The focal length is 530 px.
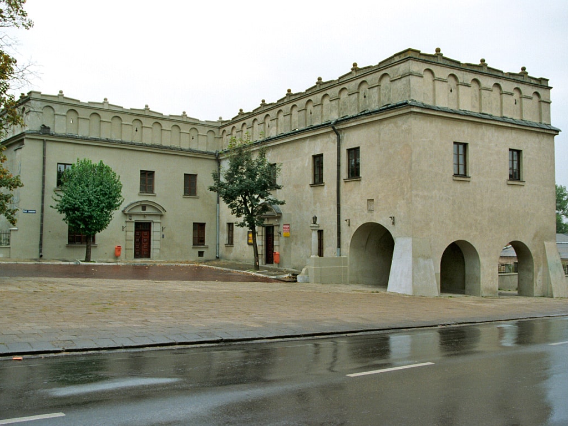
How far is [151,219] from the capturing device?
33.5 meters

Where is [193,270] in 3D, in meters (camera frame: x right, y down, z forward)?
(-4.72, 3.01, 27.25)

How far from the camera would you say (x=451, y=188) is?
2285 cm

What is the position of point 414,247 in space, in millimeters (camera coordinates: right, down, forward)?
(5277, 1402, 21479)

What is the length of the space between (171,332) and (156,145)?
25.4m

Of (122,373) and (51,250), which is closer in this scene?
(122,373)

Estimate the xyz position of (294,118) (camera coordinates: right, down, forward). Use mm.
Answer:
(566, -5250, 29452)

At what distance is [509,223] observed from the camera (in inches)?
975

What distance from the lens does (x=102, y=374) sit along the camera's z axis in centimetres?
687

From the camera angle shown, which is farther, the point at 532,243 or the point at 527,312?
the point at 532,243

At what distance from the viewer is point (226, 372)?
285 inches

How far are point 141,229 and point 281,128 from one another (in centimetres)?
1110

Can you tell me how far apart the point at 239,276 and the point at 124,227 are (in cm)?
1075

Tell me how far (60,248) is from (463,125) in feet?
74.2

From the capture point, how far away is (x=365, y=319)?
1340 cm

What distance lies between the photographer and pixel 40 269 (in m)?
23.6

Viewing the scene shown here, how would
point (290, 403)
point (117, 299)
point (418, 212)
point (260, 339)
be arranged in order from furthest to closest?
1. point (418, 212)
2. point (117, 299)
3. point (260, 339)
4. point (290, 403)

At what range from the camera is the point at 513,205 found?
25.0 m

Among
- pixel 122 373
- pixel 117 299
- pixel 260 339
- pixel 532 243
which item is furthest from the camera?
pixel 532 243

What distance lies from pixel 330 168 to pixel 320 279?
5703mm

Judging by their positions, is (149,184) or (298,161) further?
(149,184)

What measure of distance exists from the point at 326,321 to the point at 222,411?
7526 millimetres

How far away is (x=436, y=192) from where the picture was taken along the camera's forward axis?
2236 cm
